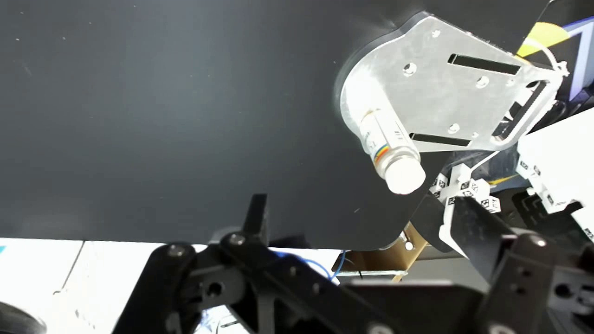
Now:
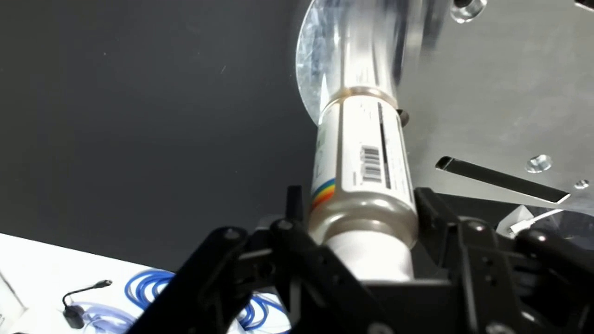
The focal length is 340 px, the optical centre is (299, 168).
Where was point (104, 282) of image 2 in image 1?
hidden
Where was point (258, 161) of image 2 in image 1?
[315, 155]
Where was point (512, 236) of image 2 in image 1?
[461, 185]
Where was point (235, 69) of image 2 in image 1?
[307, 109]
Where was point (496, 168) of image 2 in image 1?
[435, 134]
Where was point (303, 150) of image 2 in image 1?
[339, 143]
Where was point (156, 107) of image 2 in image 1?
[263, 134]
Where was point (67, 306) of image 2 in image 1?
hidden
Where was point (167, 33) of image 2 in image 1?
[275, 97]
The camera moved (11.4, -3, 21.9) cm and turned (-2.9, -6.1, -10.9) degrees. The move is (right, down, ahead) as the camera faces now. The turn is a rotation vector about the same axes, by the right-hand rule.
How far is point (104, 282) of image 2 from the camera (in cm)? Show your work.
Same point in image 1: hidden, so can't triangulate
Depth by eye ≈ 51.9 cm
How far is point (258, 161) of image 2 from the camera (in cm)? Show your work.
Same point in image 1: (315, 155)
Lens distortion: small
Without the rotation = (315, 155) rotated by (2.9, 6.1, 10.9) degrees = (355, 144)
Parallax in x = 355 - 258 = 97 px
Pixels from centre = 355 - 299 = 56 px
Depth = (focal length · move right - pixels from centre · move ahead) / parallax = (340 · 11.4 - 56 · 21.9) / 97 = (3876 - 1226.4) / 97 = 2649.6 / 97 = 27.3 cm
